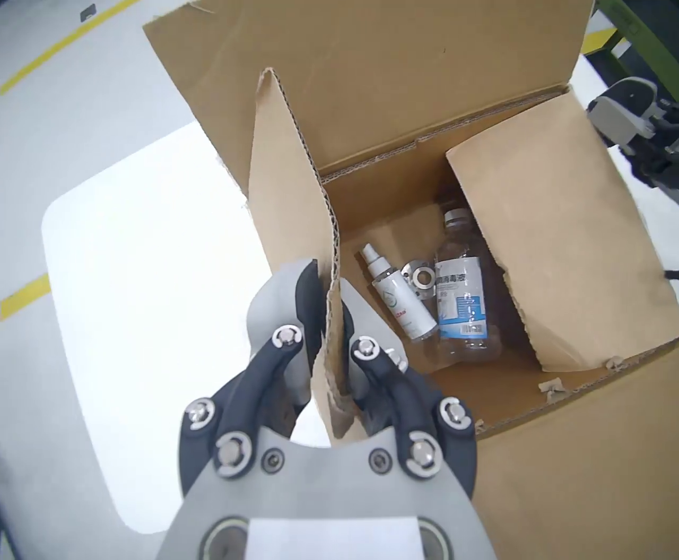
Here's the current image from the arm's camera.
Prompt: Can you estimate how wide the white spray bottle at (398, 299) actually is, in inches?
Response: About 1.5 in.

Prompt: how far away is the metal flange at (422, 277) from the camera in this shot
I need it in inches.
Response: About 13.5 in.

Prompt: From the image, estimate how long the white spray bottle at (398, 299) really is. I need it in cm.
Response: About 13.7 cm.

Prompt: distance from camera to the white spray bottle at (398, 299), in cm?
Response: About 31.1 cm.

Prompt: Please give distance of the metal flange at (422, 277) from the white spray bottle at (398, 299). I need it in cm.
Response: About 6.0 cm.

